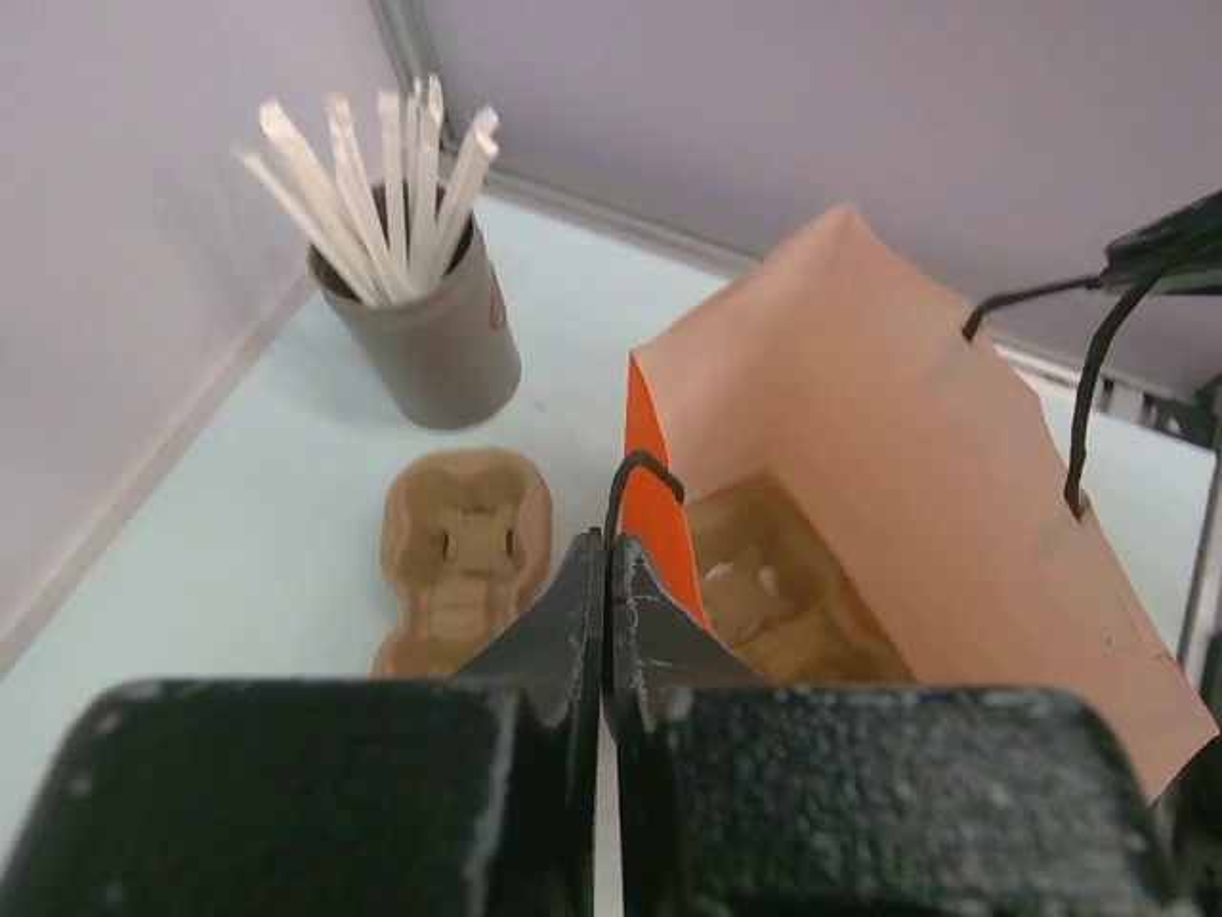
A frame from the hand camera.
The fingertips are 14.2 in off the tabletop.
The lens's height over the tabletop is 19.8 in.
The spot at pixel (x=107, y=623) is 0.0 in above the tabletop.
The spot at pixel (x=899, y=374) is 9.3 in above the tabletop.
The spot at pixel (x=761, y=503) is 3.8 in above the tabletop.
